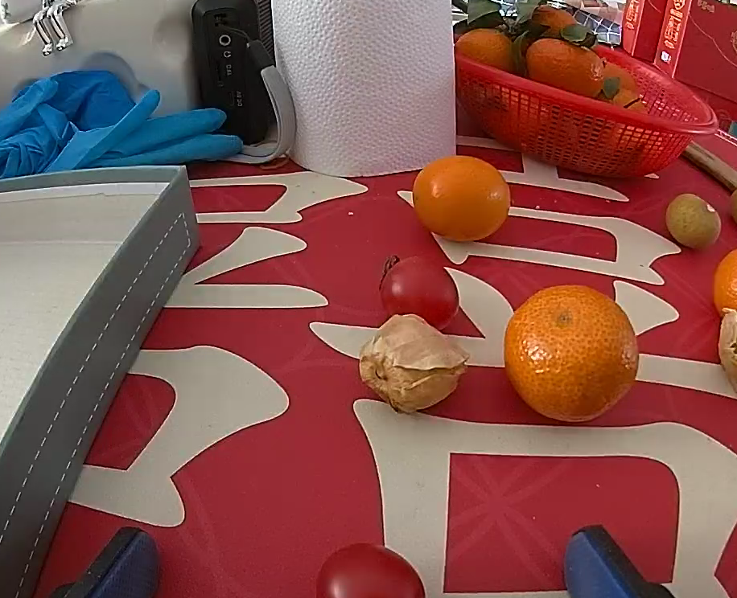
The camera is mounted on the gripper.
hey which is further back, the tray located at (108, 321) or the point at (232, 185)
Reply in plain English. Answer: the point at (232, 185)
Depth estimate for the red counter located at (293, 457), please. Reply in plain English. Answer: Maybe 0.124 m.
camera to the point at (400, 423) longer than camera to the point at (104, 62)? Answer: No
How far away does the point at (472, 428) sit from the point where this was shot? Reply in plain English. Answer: Roughly 0.131 m from the viewpoint.
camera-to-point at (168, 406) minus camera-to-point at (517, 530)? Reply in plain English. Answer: Around 0.026 m deeper.
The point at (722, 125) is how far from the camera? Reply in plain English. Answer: That's 1.112 m.
